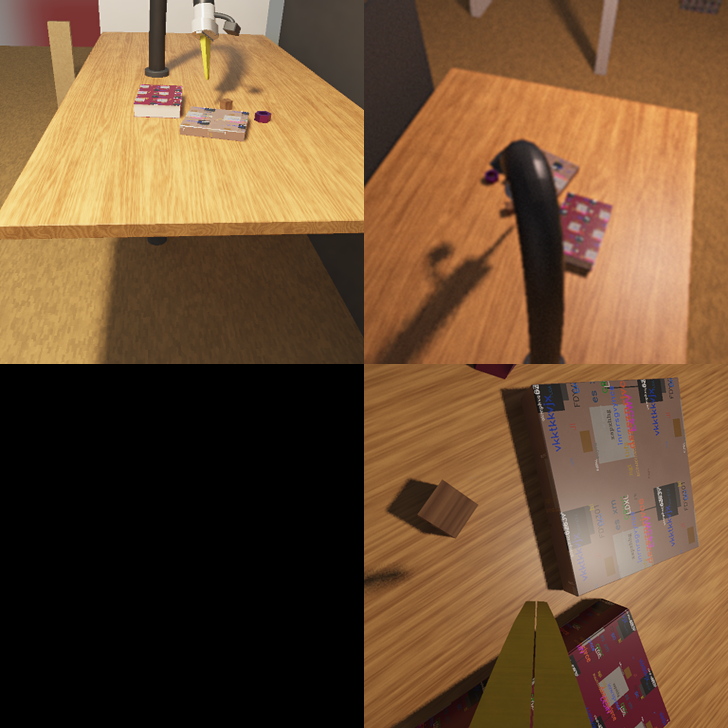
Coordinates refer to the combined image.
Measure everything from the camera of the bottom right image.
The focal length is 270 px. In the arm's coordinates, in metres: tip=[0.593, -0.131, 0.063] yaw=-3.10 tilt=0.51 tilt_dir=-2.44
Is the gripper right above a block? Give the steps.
Block: at (447, 509)
Going straight down, the gripper lands at: (493, 577)
Gap right in the picture ≈ -0.037 m
Gap up in the picture ≈ 0.049 m
Picture right, in the arm's axes = (cos(yaw), sin(yaw)) = (cos(-3.10), sin(-3.10)) = (-0.999, -0.042)
Picture up, in the arm's axes = (-sin(yaw), cos(yaw)) = (0.042, -0.999)
Move = gap right * picture right + gap up * picture up = -0.037 * (-0.999, -0.042) + 0.049 * (0.042, -0.999) = (0.039, -0.047) m
Goal = tip + move = (0.593, -0.131) + (0.039, -0.047) = (0.632, -0.178) m
Length of the move = sqrt(0.039^2 + (-0.047)^2) = 0.061 m
Lined up (within 0.02 m)? 0.061 >= 0.02, so no
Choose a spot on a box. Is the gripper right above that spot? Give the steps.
Box: at (612, 476)
Going straight down, the gripper lands at: (493, 577)
Gap right in the picture ≈ 0.090 m
Gap up in the picture ≈ 0.084 m
Picture right, in the arm's axes = (cos(yaw), sin(yaw)) = (cos(-3.10), sin(-3.10)) = (-0.999, -0.042)
Picture up, in the arm's axes = (-sin(yaw), cos(yaw)) = (0.042, -0.999)
Move = gap right * picture right + gap up * picture up = 0.090 * (-0.999, -0.042) + 0.084 * (0.042, -0.999) = (-0.086, -0.088) m
Goal = tip + move = (0.593, -0.131) + (-0.086, -0.088) = (0.507, -0.219) m
Length of the move = sqrt((-0.086)^2 + (-0.088)^2) = 0.123 m
Lined up (within 0.02 m)? 0.123 >= 0.02, so no
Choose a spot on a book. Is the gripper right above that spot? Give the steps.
Book: at (599, 676)
Going straight down, the gripper lands at: (493, 577)
Gap right in the picture ≈ 0.079 m
Gap up in the picture ≈ -0.074 m
Picture right, in the arm's axes = (cos(yaw), sin(yaw)) = (cos(-3.10), sin(-3.10)) = (-0.999, -0.042)
Picture up, in the arm's axes = (-sin(yaw), cos(yaw)) = (0.042, -0.999)
Move = gap right * picture right + gap up * picture up = 0.079 * (-0.999, -0.042) + (-0.074) * (0.042, -0.999) = (-0.082, 0.071) m
Goal = tip + move = (0.593, -0.131) + (-0.082, 0.071) = (0.511, -0.060) m
Length of the move = sqrt((-0.082)^2 + 0.071^2) = 0.108 m
Lined up (within 0.02 m)? 0.108 >= 0.02, so no
